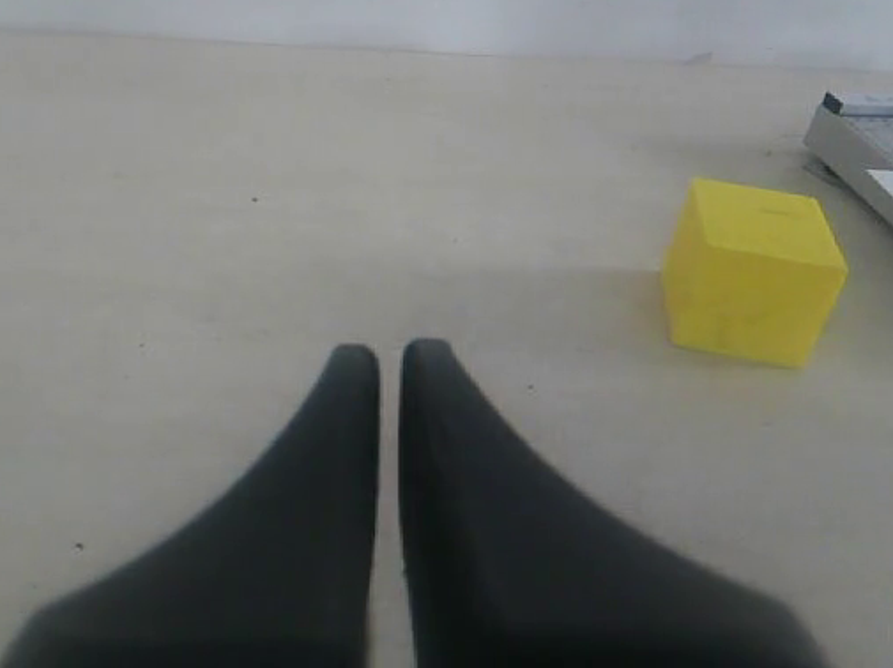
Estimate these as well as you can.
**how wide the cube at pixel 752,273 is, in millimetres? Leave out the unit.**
85

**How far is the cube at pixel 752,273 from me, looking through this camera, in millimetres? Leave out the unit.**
389

